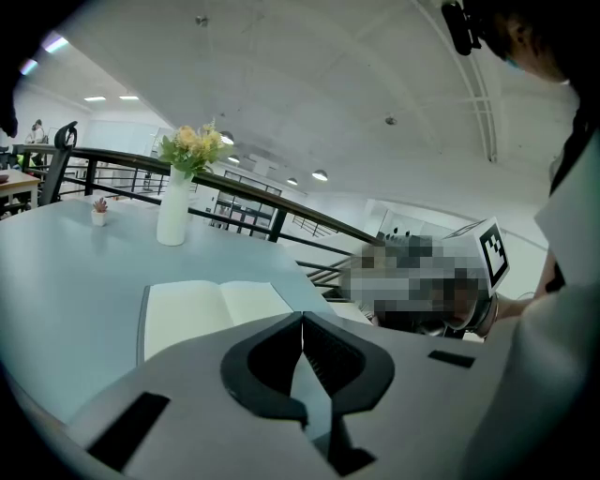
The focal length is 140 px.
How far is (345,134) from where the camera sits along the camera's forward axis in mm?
2995

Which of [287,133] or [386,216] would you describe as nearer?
[287,133]

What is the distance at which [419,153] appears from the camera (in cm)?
228.1

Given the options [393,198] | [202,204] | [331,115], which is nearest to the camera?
[331,115]

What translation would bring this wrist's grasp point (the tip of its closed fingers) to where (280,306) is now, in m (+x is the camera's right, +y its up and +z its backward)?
(-0.058, -0.116, -0.237)

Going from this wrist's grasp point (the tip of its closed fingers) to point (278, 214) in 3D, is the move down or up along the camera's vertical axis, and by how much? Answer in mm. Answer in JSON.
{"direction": "up", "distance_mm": 235}

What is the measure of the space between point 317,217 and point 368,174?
397.7 cm

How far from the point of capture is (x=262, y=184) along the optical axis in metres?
6.537

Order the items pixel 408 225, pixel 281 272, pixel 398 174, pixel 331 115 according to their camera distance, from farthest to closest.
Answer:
1. pixel 408 225
2. pixel 398 174
3. pixel 331 115
4. pixel 281 272

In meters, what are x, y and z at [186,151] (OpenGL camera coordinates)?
(-0.287, 0.227, -0.264)

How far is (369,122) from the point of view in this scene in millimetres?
2307

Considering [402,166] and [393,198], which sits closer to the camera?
[402,166]

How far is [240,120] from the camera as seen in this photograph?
356.7 cm

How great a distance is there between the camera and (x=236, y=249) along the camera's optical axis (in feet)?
1.818

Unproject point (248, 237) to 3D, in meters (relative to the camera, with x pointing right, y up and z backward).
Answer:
(-0.284, 0.018, -0.763)

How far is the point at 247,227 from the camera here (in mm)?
904

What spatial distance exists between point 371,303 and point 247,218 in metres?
6.421

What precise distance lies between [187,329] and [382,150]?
13.838 feet

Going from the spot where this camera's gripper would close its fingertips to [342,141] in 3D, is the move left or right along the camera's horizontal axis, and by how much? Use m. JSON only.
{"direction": "right", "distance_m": 1.136}

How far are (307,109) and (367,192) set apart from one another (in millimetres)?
3218

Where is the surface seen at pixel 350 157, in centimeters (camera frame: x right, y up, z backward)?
(147.7, 244.6, -368.2)

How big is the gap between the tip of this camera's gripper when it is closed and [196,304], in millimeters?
243

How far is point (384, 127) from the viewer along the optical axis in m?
2.219

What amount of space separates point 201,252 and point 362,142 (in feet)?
13.302

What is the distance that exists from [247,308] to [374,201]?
530.4 centimetres

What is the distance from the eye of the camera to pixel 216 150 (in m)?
0.322
